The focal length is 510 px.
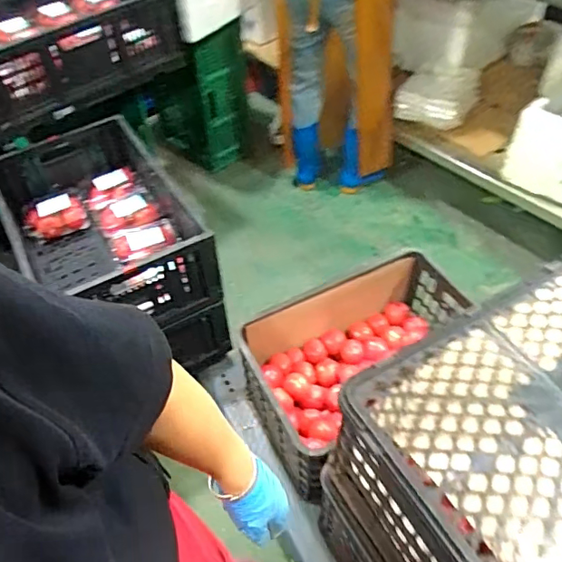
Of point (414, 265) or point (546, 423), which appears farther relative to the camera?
point (414, 265)

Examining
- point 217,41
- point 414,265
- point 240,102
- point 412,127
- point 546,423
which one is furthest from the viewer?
point 240,102

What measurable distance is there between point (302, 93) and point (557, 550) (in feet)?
5.360

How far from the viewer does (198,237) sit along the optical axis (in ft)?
3.580

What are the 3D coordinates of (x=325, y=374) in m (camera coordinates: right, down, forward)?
(0.103, 0.218, 1.195)

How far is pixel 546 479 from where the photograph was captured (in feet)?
1.945

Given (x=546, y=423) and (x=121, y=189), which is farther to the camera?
(x=121, y=189)

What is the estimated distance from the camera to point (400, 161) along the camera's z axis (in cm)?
204.5

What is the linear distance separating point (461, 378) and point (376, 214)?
139.3cm

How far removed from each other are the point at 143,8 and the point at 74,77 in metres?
0.301

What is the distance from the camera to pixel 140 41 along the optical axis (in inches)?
56.19

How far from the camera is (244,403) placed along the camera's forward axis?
1.287 m

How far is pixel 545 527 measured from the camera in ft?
1.844

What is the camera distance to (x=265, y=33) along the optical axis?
2.213 metres

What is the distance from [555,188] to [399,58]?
721 mm

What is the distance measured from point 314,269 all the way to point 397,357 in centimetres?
109.2

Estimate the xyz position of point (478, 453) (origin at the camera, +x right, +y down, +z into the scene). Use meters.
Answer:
(0.229, 0.202, 0.610)

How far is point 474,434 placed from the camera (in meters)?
0.624

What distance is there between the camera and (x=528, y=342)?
2.346 ft

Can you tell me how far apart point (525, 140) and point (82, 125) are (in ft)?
4.239

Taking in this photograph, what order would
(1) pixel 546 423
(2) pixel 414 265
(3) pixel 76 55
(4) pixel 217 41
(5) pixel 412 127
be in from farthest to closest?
(5) pixel 412 127, (4) pixel 217 41, (3) pixel 76 55, (2) pixel 414 265, (1) pixel 546 423

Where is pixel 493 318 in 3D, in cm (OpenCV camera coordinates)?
(29.4, 5.3, 73.6)

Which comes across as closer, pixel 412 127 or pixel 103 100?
pixel 103 100
